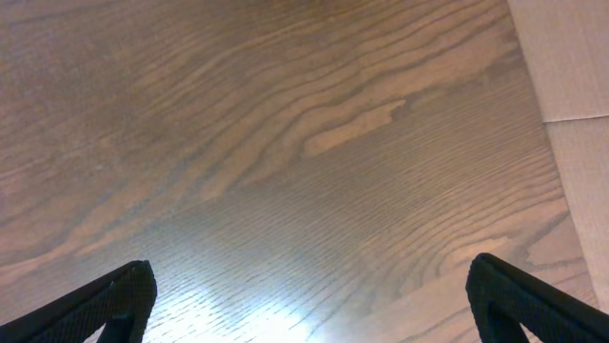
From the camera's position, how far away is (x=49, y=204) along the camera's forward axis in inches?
10.51

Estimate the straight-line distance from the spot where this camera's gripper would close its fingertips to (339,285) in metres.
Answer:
0.242

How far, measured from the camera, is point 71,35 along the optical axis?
262mm

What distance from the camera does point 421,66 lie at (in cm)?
32.1

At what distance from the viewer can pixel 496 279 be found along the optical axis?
0.080m

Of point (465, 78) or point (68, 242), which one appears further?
point (465, 78)

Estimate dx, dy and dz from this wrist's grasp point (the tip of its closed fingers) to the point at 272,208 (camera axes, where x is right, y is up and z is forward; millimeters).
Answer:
(-28, -2, 207)

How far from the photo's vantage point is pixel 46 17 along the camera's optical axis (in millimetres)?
258

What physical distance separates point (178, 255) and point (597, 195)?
1.452 feet

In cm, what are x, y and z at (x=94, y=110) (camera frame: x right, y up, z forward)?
(-18.2, 5.3, 26.9)

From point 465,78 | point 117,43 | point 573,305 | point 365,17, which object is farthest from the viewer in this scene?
point 465,78

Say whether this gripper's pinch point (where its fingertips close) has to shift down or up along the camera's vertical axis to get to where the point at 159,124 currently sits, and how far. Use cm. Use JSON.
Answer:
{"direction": "up", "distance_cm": 7.6}

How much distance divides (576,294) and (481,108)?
262 millimetres

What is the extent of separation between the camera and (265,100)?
0.295 m

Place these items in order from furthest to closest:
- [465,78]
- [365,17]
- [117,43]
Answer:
[465,78] > [365,17] > [117,43]

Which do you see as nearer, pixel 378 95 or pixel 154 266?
pixel 154 266

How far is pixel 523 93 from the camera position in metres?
0.344

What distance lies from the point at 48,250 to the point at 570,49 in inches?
20.69

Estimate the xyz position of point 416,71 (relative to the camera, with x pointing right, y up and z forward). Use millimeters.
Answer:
(119, 102, 320)

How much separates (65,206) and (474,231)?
41.0cm

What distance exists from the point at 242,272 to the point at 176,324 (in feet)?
0.256

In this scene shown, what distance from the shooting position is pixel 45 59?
260 mm

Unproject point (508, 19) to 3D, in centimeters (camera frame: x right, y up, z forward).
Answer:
(22.7, 16.5, 33.6)

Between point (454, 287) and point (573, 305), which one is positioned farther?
point (454, 287)

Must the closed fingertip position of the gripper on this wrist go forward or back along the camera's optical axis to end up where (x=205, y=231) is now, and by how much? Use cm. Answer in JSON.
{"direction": "forward", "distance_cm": 19.7}

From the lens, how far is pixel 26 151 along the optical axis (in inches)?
10.29

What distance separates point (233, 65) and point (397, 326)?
1.045 feet
